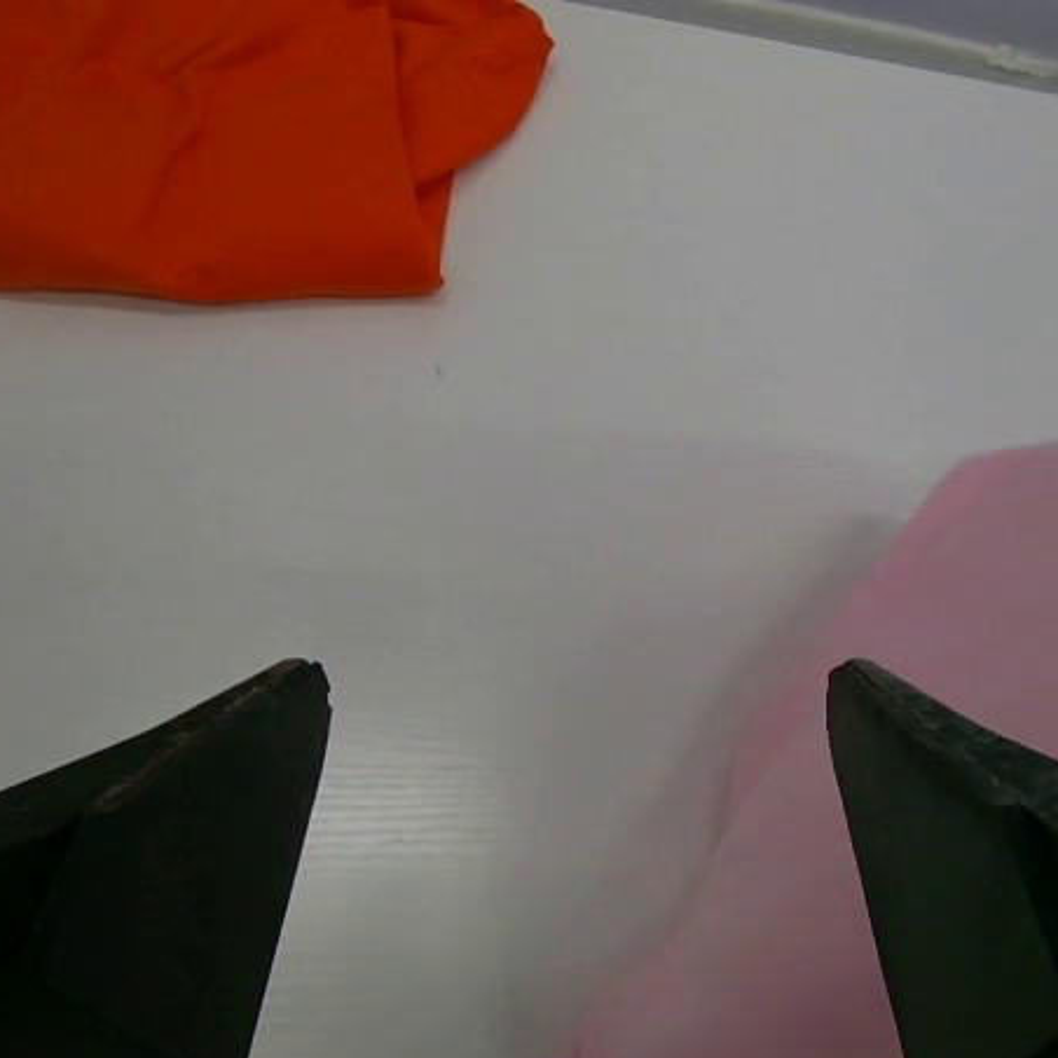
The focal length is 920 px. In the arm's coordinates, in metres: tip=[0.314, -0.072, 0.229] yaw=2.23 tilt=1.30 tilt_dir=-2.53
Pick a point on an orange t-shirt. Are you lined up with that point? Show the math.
Orange t-shirt: at (190, 150)
Where the gripper would land, going straight down: (501, 839)
Gap right in the image ≈ -0.148 m
Gap up in the image ≈ 0.277 m
Image right, in the arm's axes = (cos(yaw), sin(yaw)) = (cos(2.23), sin(2.23)) = (-0.612, 0.790)
Image up, in the arm's axes = (-sin(yaw), cos(yaw)) = (-0.790, -0.612)
Move = gap right × image right + gap up × image up = -0.148 × (-0.612, 0.790) + 0.277 × (-0.790, -0.612) = (-0.128, -0.286) m
Goal = tip + move = (0.314, -0.072) + (-0.128, -0.286) = (0.186, -0.358) m
Distance to move = √((-0.128)² + (-0.286)²) = 0.313 m
Lined up (within 0.02 m)? 0.313 ≥ 0.02, so no
